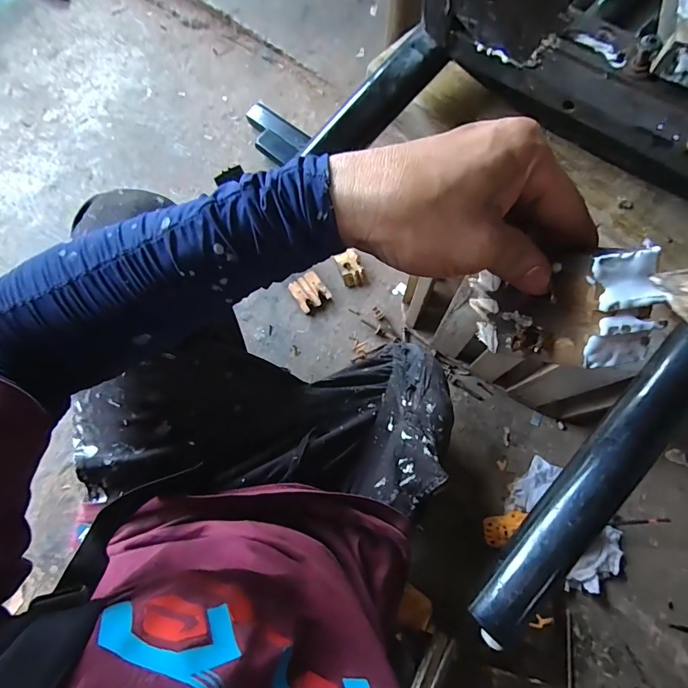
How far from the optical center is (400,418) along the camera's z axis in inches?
22.33

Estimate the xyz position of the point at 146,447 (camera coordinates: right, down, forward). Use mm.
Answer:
(-192, 101, 400)

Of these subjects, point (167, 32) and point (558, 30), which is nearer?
point (558, 30)

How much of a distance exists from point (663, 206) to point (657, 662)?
0.77 meters

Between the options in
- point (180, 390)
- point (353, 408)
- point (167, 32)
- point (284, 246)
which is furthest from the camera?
point (167, 32)

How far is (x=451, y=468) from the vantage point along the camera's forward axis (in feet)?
2.54

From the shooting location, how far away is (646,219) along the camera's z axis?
356mm

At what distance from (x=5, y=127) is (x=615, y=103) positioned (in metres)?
1.43

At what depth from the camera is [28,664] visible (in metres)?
0.16

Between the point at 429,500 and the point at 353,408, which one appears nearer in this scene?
the point at 353,408

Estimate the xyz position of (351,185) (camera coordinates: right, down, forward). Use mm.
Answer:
(3, -71, 186)

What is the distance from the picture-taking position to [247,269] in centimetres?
22.5

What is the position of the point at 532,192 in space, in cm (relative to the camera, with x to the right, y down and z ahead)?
(9.2, -7.4, 20.3)

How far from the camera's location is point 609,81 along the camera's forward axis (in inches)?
12.37

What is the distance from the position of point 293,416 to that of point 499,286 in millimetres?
322

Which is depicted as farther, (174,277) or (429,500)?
(429,500)

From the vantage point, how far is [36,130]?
1.11m

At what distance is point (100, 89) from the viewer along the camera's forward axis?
44.32 inches

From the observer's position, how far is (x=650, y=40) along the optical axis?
29.9 cm

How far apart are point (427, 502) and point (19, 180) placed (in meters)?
1.23

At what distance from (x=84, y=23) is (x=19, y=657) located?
165.9 centimetres

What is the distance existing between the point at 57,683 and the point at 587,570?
31.59 inches

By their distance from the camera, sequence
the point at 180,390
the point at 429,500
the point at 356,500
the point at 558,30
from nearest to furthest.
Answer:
1. the point at 558,30
2. the point at 180,390
3. the point at 356,500
4. the point at 429,500
